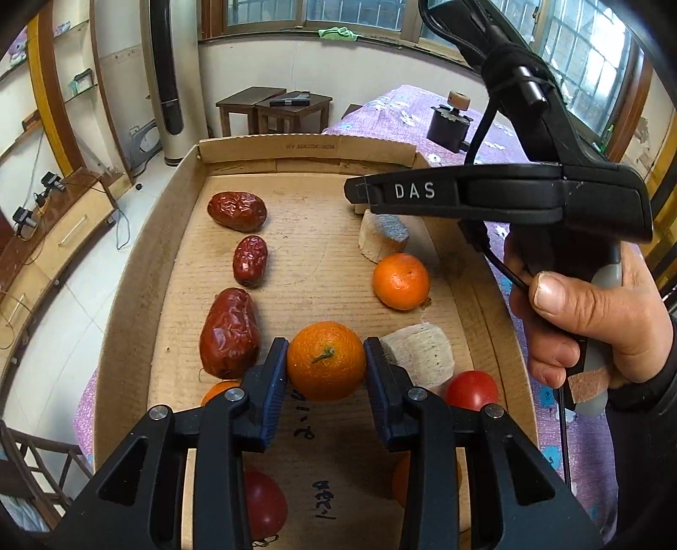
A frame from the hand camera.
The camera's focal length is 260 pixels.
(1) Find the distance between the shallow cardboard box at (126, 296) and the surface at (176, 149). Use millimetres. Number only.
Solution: 1852
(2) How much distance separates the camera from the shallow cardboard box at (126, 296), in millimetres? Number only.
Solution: 110
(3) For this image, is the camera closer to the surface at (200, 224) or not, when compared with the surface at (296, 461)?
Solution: No.
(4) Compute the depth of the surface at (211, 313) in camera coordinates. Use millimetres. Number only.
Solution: 117
